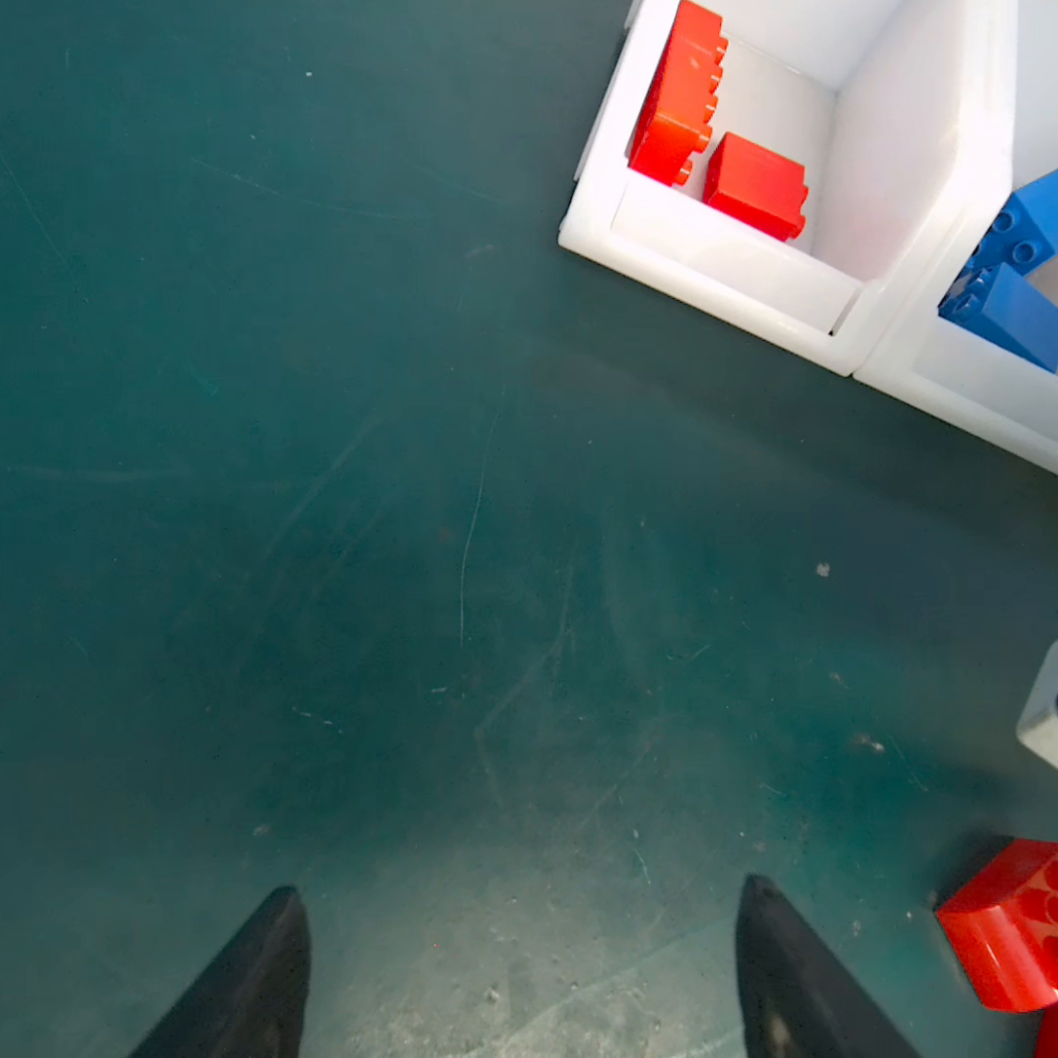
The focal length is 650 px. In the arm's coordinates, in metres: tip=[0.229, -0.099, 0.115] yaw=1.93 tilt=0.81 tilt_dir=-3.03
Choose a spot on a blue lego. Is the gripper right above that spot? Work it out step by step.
Blue lego: pixel (996, 305)
Going straight down, the gripper lands at: (436, 793)
Gap right in the picture ≈ 0.211 m
Gap up in the picture ≈ 0.164 m
Picture right, in the arm's axes = (cos(yaw), sin(yaw)) = (cos(1.93), sin(1.93)) = (-0.352, 0.936)
Picture up, in the arm's axes = (-sin(yaw), cos(yaw)) = (-0.936, -0.352)
Move = gap right * picture right + gap up * picture up = 0.211 * (-0.352, 0.936) + 0.164 * (-0.936, -0.352) = (-0.228, 0.140) m
New position = tip + move = (0.229, -0.099) + (-0.228, 0.140) = (0.001, 0.041) m
Length of the move = sqrt((-0.228)^2 + 0.140^2) = 0.268 m
Lined up (within 0.02 m)? 0.268 >= 0.02, so no
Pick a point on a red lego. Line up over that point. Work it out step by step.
Red lego: pixel (756, 183)
Going straight down, the gripper lands at: (436, 793)
Gap right in the picture ≈ 0.119 m
Gap up in the picture ≈ 0.212 m
Picture right, in the arm's axes = (cos(yaw), sin(yaw)) = (cos(1.93), sin(1.93)) = (-0.352, 0.936)
Picture up, in the arm's axes = (-sin(yaw), cos(yaw)) = (-0.936, -0.352)
Move = gap right * picture right + gap up * picture up = 0.119 * (-0.352, 0.936) + 0.212 * (-0.936, -0.352) = (-0.240, 0.037) m
New position = tip + move = (0.229, -0.099) + (-0.240, 0.037) = (-0.011, -0.062) m
Length of the move = sqrt((-0.240)^2 + 0.037^2) = 0.243 m
Lined up to begin with (within 0.02 m)? 0.243 >= 0.02, so no
